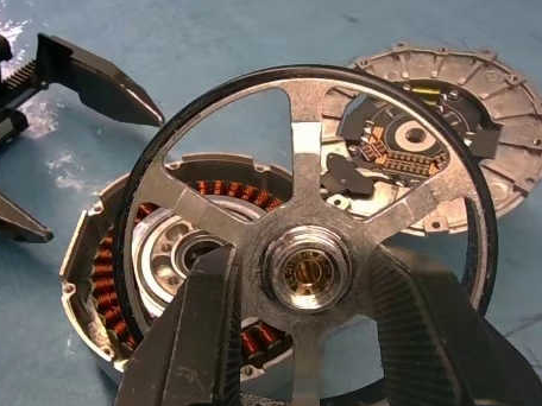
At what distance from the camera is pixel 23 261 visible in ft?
0.613

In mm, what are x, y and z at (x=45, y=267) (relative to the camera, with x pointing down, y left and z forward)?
(26, 91, 185)

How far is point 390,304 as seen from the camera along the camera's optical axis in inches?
3.33

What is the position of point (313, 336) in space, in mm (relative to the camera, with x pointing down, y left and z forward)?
(29, -9, 100)

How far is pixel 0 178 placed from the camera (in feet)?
0.710

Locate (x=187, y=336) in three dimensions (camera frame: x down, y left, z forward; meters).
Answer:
(0.020, 0.012, 0.068)

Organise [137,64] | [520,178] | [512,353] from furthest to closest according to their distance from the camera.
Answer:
[137,64] > [520,178] > [512,353]

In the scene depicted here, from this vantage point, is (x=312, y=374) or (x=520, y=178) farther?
(x=520, y=178)

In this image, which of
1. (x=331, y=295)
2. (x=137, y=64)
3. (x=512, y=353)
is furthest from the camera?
(x=137, y=64)

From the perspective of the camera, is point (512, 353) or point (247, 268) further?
point (247, 268)

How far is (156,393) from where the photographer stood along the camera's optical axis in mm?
61

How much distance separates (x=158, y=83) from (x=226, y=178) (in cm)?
12.3

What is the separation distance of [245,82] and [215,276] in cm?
4.2

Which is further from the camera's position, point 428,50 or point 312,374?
point 428,50

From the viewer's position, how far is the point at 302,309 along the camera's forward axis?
0.322ft

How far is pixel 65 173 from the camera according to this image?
0.220 metres

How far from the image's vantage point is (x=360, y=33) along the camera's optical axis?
0.289m

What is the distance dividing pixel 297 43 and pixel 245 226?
209 mm

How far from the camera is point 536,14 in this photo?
0.306 meters

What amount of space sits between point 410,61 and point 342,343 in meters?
0.120

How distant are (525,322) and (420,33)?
0.616ft

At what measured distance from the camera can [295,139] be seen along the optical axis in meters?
0.097
